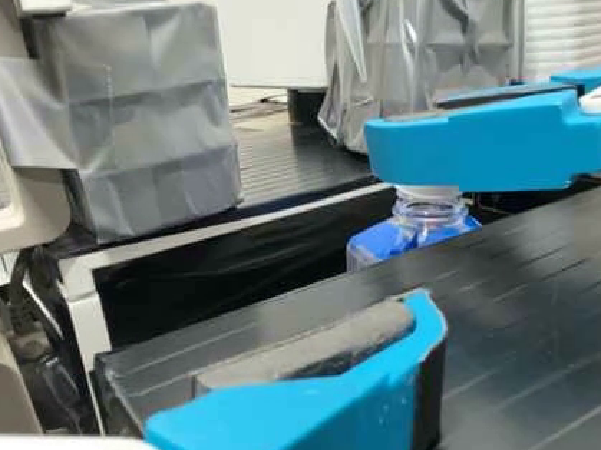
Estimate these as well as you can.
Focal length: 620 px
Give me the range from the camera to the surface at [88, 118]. Close to 0.282 m.
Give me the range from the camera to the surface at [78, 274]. Close to 0.299 m.
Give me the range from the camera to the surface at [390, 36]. Close to 0.370 m.
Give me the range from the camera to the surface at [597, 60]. Close to 0.433 m.
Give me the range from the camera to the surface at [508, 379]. Close to 0.155 m.
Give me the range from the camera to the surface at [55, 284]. Close to 0.306 m.
